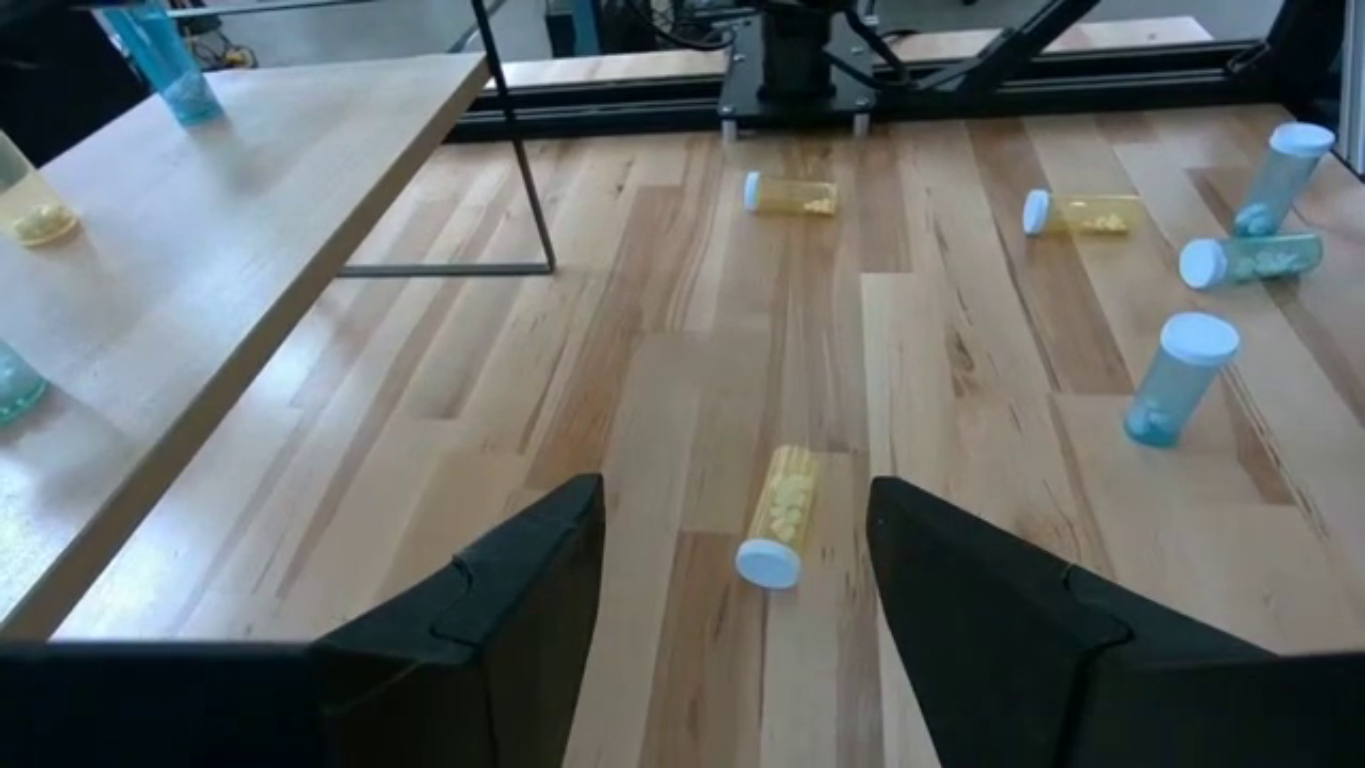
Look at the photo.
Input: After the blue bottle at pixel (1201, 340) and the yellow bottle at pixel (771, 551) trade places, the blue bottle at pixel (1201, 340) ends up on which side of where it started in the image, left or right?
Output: left
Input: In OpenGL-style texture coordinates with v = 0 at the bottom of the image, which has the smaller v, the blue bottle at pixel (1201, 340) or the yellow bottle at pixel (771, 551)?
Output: the yellow bottle
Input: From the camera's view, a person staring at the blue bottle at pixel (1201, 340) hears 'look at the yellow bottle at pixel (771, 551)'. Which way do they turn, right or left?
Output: left
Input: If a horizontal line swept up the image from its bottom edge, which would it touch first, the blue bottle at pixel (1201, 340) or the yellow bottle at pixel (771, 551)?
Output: the yellow bottle
